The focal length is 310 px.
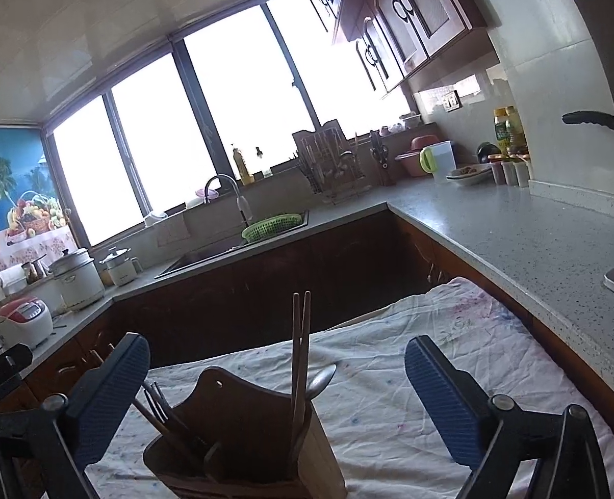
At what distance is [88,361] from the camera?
3.530 ft

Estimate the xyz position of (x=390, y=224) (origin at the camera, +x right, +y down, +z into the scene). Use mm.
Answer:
(346, -102, 1265)

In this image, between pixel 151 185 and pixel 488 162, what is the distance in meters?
2.026

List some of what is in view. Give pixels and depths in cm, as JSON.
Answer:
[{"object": "fork", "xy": [161, 400], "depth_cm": 24.1}, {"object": "holder", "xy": [248, 457], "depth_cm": 21.0}, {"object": "spoon", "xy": [322, 380], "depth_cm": 21.5}]

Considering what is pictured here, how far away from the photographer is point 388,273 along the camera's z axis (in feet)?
4.338

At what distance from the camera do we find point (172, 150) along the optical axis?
1.911 meters

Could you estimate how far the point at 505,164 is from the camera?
31.86 inches

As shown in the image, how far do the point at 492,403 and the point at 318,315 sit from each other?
1.343 m

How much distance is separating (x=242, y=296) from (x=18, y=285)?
1.342 metres

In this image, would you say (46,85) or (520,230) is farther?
(46,85)

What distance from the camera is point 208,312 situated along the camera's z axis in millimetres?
1390

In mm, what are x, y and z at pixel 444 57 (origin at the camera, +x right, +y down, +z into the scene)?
(502, -663, 877)

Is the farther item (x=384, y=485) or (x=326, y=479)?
(x=384, y=485)

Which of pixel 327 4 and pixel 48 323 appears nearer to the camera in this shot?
pixel 48 323

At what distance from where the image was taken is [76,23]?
99.6 centimetres

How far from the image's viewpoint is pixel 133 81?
5.798 feet

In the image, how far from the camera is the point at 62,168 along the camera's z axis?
1.890 meters

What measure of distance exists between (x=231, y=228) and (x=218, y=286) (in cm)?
53.9
